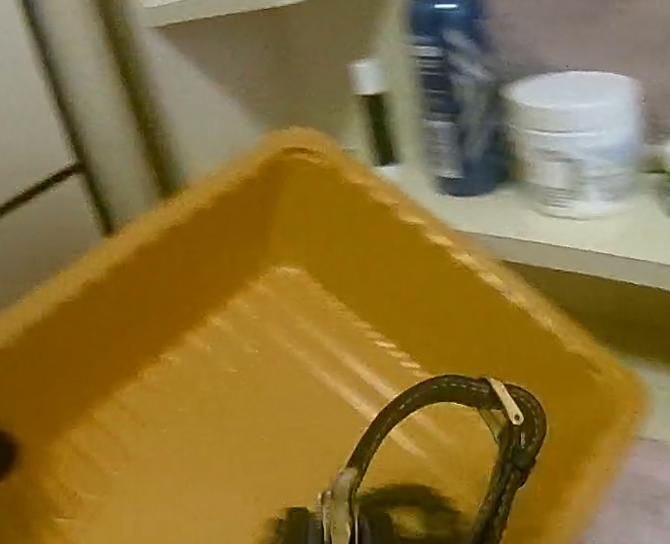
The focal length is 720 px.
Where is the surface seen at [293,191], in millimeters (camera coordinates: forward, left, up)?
(354, 20, 39)

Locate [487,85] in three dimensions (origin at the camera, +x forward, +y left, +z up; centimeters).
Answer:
(35.1, -7.5, 9.4)

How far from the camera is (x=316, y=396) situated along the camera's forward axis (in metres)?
0.333

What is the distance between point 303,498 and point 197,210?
0.130 m

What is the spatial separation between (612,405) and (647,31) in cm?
17.8

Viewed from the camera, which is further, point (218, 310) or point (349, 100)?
point (349, 100)

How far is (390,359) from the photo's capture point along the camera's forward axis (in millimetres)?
357

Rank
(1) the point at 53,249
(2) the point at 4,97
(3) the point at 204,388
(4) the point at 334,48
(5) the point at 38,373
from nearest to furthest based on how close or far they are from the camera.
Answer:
(5) the point at 38,373
(3) the point at 204,388
(4) the point at 334,48
(2) the point at 4,97
(1) the point at 53,249

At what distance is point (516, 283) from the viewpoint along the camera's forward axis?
0.325m

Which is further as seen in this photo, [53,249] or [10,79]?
[53,249]

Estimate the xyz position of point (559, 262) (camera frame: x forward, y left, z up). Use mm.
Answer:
(322, -102, 6)

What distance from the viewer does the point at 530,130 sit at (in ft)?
1.069

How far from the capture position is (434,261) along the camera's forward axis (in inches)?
13.18

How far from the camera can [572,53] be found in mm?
345

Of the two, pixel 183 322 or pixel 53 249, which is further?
pixel 53 249

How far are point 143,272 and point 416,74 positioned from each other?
0.172 metres

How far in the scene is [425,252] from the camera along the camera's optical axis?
0.336 m

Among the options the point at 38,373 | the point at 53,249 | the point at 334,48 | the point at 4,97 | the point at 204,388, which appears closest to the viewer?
the point at 38,373

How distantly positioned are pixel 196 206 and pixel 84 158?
38.1 cm

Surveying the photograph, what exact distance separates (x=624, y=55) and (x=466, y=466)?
0.214m

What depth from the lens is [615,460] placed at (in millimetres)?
277

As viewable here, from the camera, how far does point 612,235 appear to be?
12.40 inches

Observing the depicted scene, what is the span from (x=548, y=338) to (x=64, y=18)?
1.537 feet
